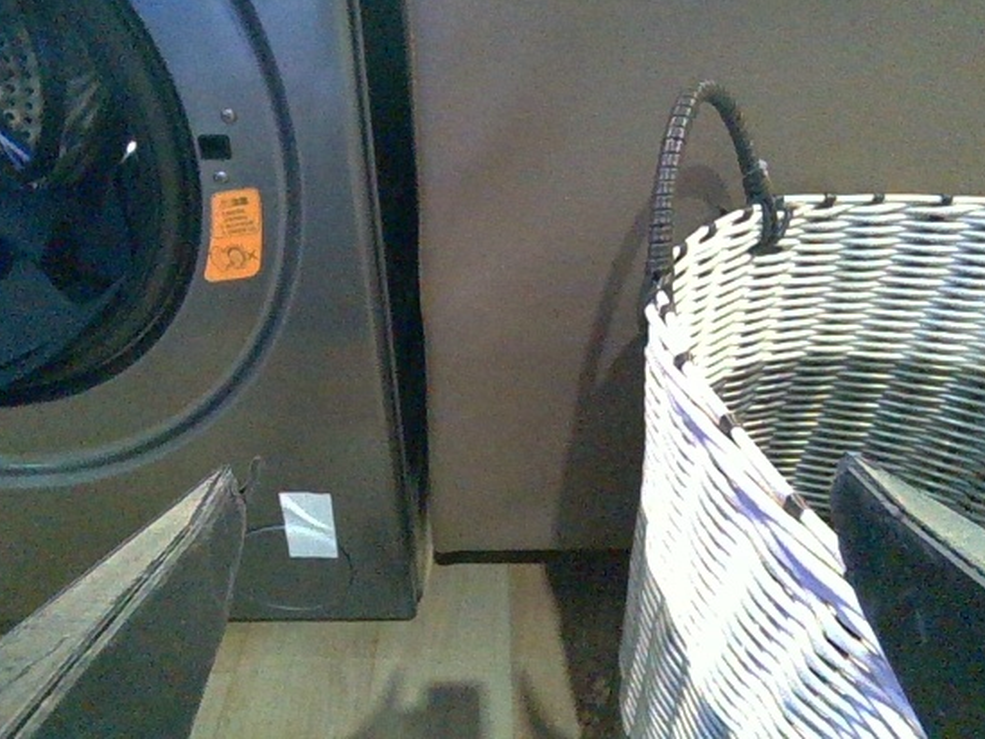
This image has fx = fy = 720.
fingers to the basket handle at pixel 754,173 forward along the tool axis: 319 mm
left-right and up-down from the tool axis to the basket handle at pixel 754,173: Right 158 mm, then down 63 mm
